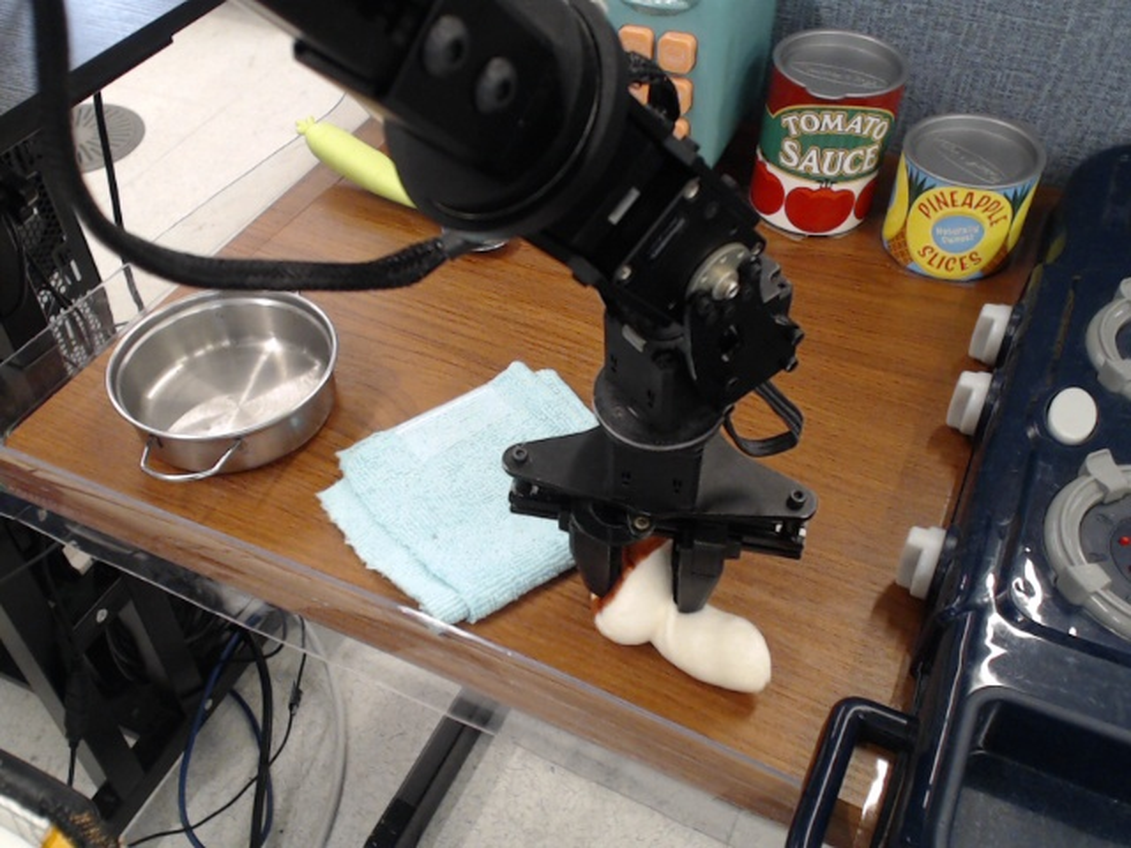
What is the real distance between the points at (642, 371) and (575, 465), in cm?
7.1
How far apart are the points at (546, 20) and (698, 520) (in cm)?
21.6
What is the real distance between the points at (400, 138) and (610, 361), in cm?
12.2
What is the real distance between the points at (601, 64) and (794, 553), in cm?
21.8
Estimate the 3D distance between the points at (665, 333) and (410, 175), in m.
0.11
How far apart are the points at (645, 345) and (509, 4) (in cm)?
12.6
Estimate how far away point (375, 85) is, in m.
0.16
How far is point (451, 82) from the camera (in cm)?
16.4
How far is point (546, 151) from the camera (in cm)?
17.8
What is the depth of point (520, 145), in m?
0.18
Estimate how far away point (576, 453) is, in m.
0.35
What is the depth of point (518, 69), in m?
0.17
